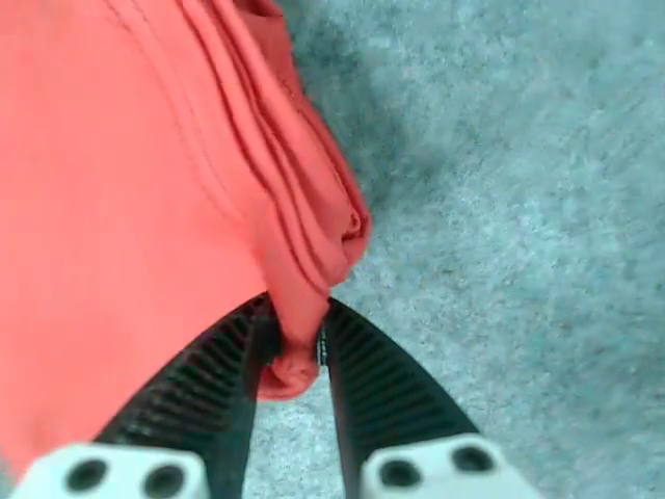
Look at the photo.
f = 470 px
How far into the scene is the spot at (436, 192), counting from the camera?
146 millimetres.

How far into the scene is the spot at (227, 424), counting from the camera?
88 millimetres.

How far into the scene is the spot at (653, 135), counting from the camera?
137 millimetres.

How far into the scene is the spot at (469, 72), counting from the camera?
133 millimetres.

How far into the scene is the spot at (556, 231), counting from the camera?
149 millimetres.

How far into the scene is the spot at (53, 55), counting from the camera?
132 millimetres.

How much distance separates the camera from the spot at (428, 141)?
141 millimetres.

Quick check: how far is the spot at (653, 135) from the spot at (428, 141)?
64 millimetres.

